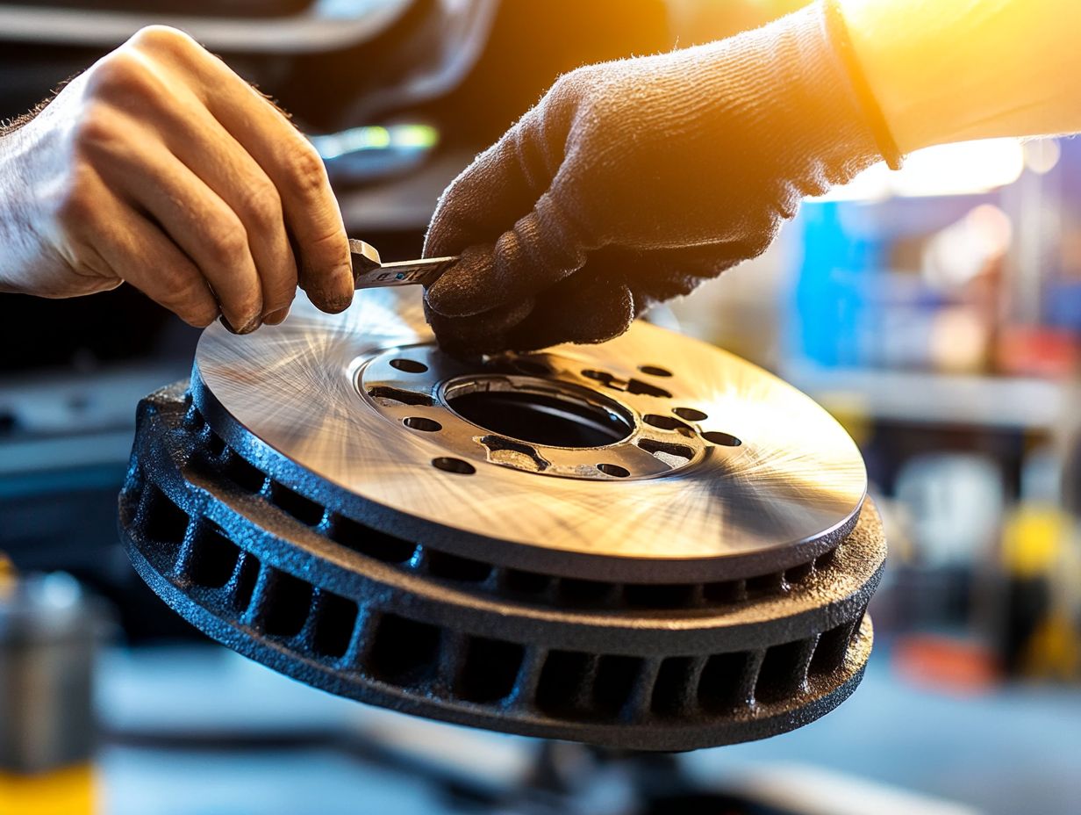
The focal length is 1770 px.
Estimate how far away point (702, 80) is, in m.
0.790
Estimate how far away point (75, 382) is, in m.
1.143
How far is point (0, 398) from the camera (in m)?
1.101
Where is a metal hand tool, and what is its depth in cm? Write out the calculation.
Location: (392, 270)
Opposite edges: (353, 265), (456, 261)
Apparent span = √((456 - 353)² + (265 - 261)²) = 103 px
Physical span ≈ 4.8 cm
Depth = focal length · physical span / apparent span = 1770 · 4.8 / 103 = 82.5 cm
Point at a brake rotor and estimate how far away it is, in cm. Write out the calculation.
Location: (511, 530)
Opposite edges: (132, 465), (872, 589)
Apparent span = √((872 - 132)² + (589 - 465)²) = 750 px
Physical span ≈ 30.1 cm
Depth = focal length · physical span / apparent span = 1770 · 30.1 / 750 = 71.0 cm
